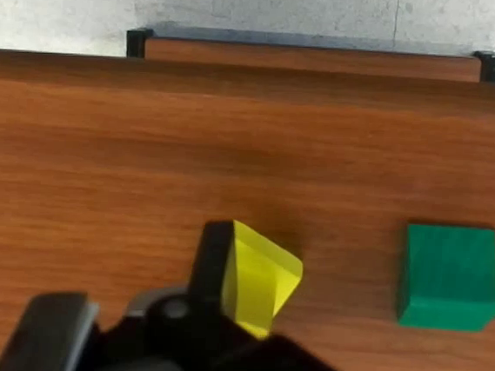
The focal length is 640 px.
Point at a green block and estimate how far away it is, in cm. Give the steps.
Position in the image: (447, 301)
Endpoints: (446, 328), (454, 226)
Apparent span = √((454 − 446)² + (328 − 226)²) = 102 px
Real span ≈ 3.4 cm
Depth = focal length × real span ÷ apparent span = 640 × 3.4 ÷ 102 = 21.3 cm
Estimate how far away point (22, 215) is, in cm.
22.8
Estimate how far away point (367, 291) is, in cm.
22.6
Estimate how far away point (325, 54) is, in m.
0.900
